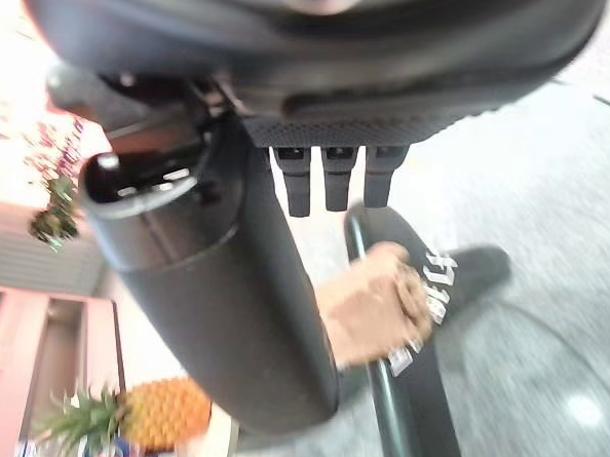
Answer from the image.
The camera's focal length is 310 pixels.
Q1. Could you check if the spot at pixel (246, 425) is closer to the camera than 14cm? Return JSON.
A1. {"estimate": true}

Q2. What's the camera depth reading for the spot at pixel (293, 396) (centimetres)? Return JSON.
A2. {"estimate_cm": 9.2}

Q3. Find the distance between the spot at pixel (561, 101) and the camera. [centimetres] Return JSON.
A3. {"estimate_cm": 56.2}

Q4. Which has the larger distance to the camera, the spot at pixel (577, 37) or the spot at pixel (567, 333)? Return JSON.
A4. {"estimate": "spot at pixel (567, 333)"}

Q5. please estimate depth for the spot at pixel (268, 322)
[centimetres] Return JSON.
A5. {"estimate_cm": 7.4}

